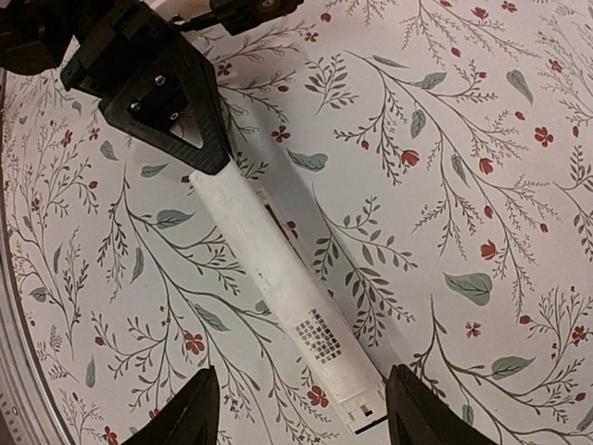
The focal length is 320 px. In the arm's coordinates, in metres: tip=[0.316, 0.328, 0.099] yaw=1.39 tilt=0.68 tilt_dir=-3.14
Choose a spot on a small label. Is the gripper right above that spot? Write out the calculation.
Small label: pixel (313, 331)
Where the gripper would land: (318, 353)
Offset right in the picture ≈ -0.002 m
Offset up in the picture ≈ 0.011 m
Picture right, in the arm's axes = (cos(yaw), sin(yaw)) = (cos(1.39), sin(1.39)) = (0.180, 0.984)
Picture up, in the arm's axes = (-sin(yaw), cos(yaw)) = (-0.984, 0.180)
Move = offset right × picture right + offset up × picture up = -0.002 × (0.180, 0.984) + 0.011 × (-0.984, 0.180) = (-0.011, 0.000) m
Target = tip + move = (0.316, 0.328) + (-0.011, 0.000) = (0.305, 0.328) m
Length of the move = √((-0.011)² + 0.000²) = 0.011 m
Lined up (within 0.02 m)? 0.011 < 0.02, so yes
